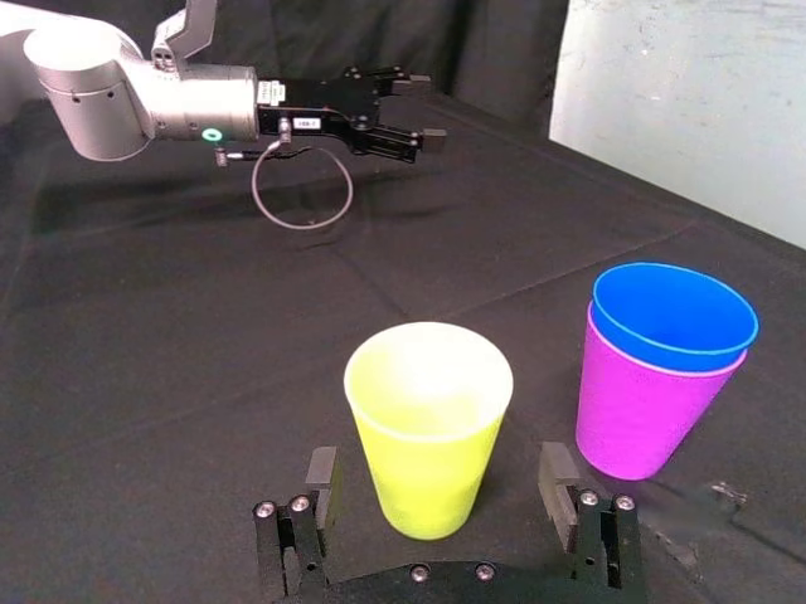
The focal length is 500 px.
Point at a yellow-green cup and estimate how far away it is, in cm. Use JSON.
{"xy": [426, 384], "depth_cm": 22.2}
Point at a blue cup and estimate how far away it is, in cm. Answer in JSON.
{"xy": [668, 315], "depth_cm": 23.9}
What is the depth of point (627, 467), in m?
0.237
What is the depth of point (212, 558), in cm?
21.5
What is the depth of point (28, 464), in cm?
25.3
